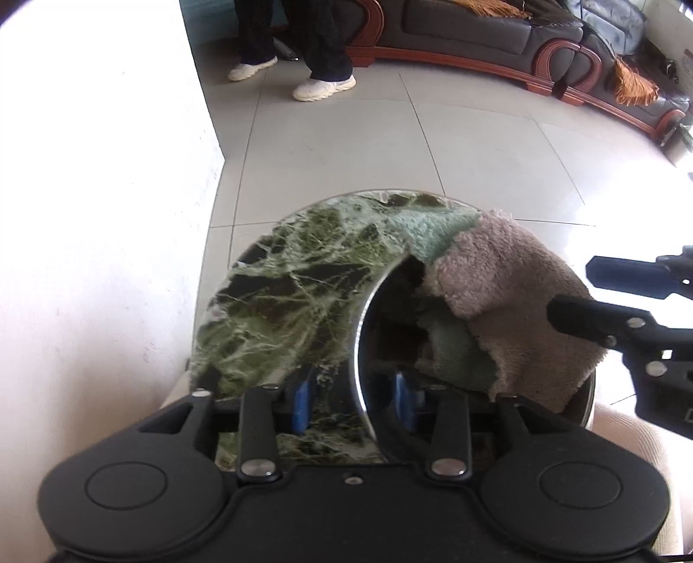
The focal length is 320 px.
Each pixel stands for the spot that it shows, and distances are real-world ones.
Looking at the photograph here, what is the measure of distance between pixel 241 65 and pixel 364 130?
73.1 cm

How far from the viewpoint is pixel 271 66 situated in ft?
3.877

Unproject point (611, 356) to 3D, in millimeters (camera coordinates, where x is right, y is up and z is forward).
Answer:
(746, -175, 702)

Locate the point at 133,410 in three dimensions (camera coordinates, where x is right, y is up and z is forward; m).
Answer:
(-0.349, -0.181, 0.394)

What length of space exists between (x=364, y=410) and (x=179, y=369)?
24.50 inches

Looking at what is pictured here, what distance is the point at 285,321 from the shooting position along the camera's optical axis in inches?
7.67

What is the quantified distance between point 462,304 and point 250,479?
119 mm

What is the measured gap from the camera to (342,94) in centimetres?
107.8

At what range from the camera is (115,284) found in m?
0.384

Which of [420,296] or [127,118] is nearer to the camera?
[420,296]

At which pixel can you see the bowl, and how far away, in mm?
(361, 328), 129 mm

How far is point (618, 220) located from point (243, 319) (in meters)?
1.344

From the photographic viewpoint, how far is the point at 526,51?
1.021 metres

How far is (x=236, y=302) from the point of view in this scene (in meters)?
0.199

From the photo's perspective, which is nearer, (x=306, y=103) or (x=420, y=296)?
(x=420, y=296)

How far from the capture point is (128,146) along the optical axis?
1.265ft

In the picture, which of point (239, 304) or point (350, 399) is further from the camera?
point (239, 304)

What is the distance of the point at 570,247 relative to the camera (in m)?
0.843
